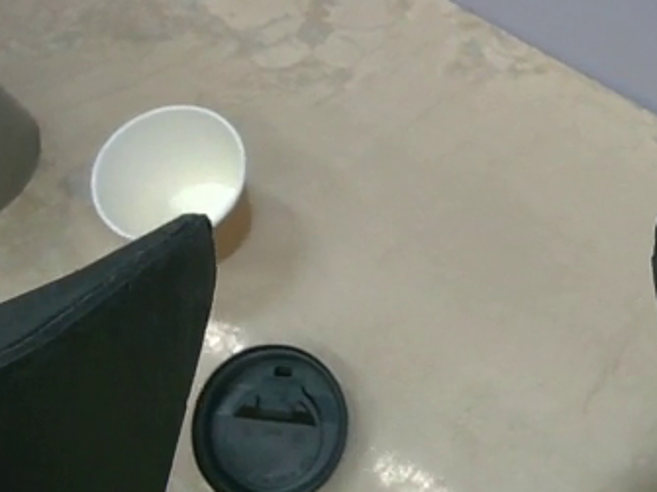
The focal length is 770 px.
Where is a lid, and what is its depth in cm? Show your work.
Pixel: (273, 418)
Endpoints: (193, 426), (348, 426)
Size in pixels = 348 − 193 = 155 px
Physical size ≈ 9.1 cm
Depth = focal length × physical size / size in pixels = 770 × 9.1 / 155 = 45.2 cm
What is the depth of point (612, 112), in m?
0.574
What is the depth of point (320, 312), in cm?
50.1
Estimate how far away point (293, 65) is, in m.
0.587
